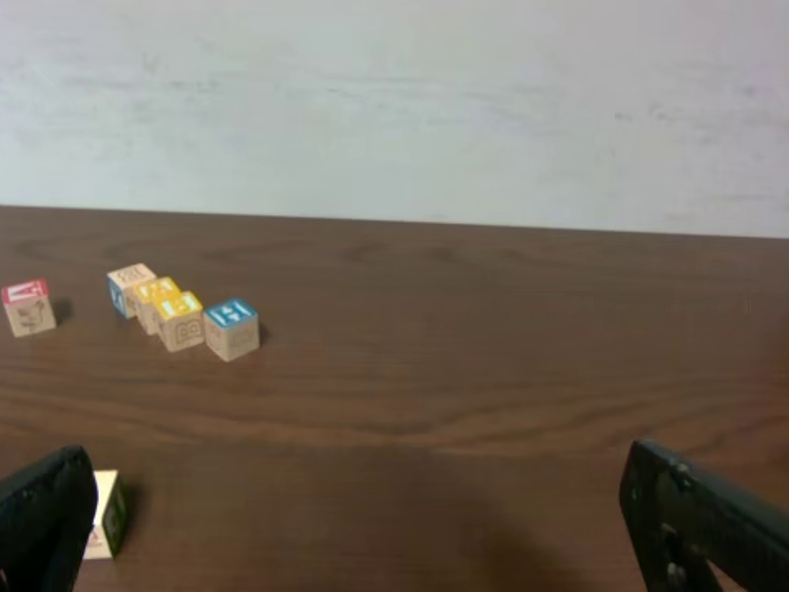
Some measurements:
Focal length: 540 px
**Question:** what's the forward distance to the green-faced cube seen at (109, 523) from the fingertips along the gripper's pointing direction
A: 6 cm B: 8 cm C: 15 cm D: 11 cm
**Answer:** D

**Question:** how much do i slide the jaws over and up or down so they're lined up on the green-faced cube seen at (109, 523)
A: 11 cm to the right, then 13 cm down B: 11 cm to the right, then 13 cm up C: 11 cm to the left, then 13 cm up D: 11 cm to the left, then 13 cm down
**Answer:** D

